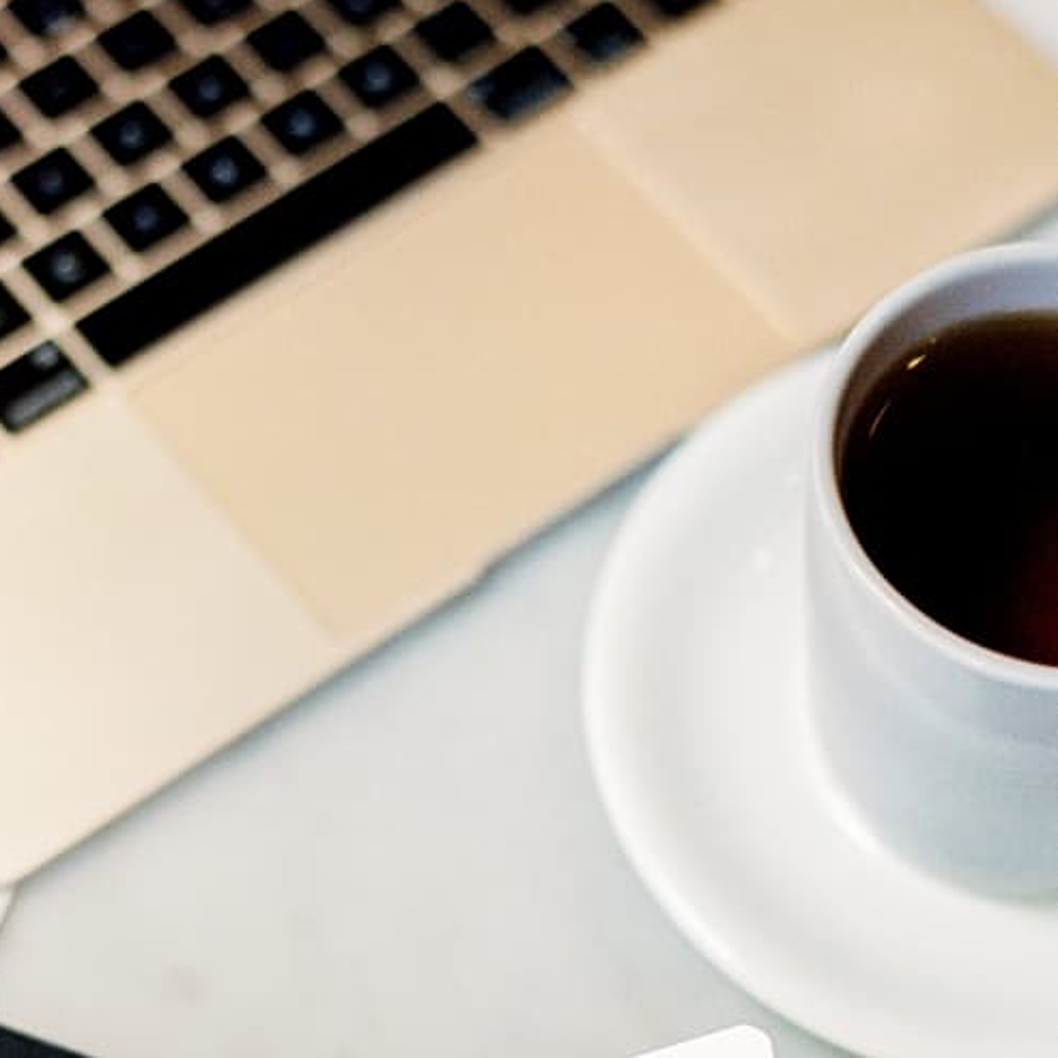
[request] Give me the depth of the laptop trackpad. Give it in centimeters.
[reply] Somewhere near 63.1 cm.
[request] What distance is the spacebar key at pixel (274, 233) from the camera at (centimeters)?
[reply] About 64.7 cm from the camera.
[request] Tell me the distance from the viewpoint to the spot at (377, 596). Give it in centimeters.
[reply] Maybe 61.2 cm.
[request] From the spot at (377, 596), how far is the spacebar key at pixel (274, 233) (centimeters)?
[reply] Roughly 8.9 cm in a straight line.
[request] The spot at (143, 54): more than 30 cm from the lens or not? True or false?
[reply] True
[request] Guess how far the spot at (710, 355) is from the lens. Give it in centimeters.
[reply] Roughly 62.5 cm from the viewpoint.
[request] Is the spot at (413, 140) more than 35 cm from where the picture was taken? True or false?
[reply] True
